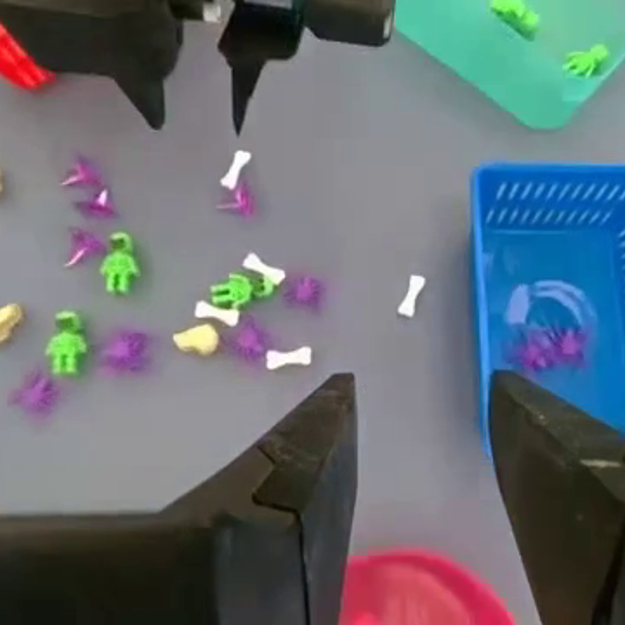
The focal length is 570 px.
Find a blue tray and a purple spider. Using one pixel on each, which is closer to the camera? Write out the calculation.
Blue tray: at (582, 240), depth ~ 34.4 cm
Purple spider: at (127, 344), depth ~ 31.2 cm
Depths: 31.2 < 34.4
Closer to the camera: purple spider
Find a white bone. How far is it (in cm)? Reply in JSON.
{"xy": [282, 358], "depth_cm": 31.7}
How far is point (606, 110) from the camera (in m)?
0.369
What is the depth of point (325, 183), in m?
0.347
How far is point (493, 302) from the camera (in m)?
0.332
